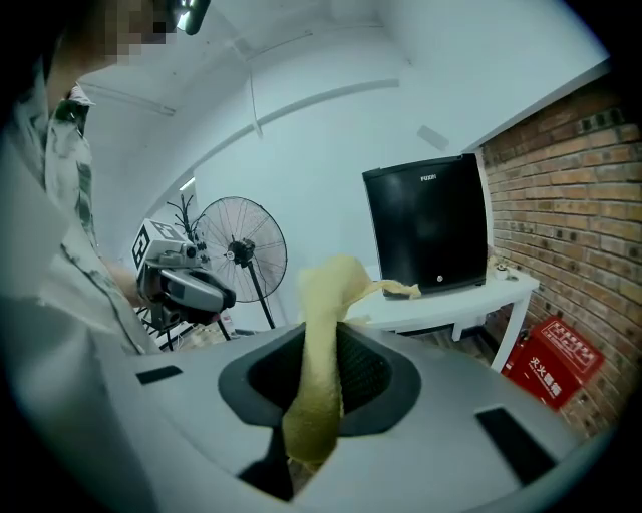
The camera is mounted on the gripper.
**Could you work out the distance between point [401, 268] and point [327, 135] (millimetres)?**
1098

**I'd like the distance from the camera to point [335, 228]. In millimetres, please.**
1127

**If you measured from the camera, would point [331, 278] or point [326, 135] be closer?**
point [331, 278]

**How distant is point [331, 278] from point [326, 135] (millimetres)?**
1271

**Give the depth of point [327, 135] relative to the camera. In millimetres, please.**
995

